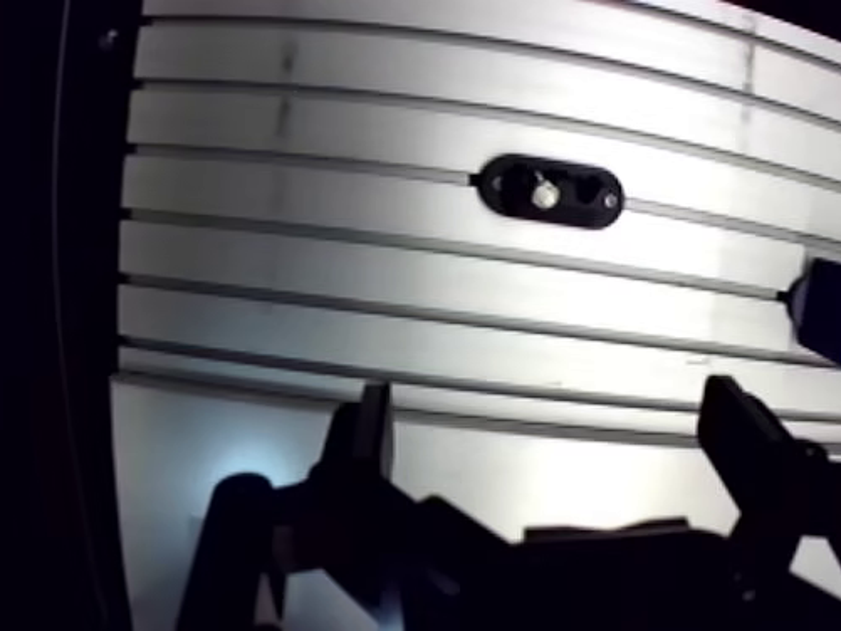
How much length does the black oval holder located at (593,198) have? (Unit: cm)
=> 11.0cm
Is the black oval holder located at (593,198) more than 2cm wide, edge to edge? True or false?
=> true
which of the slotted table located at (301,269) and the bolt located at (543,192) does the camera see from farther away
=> the slotted table
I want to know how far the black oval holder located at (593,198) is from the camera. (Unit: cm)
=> 43.9cm
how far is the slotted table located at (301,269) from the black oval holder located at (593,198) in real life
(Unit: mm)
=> 214mm
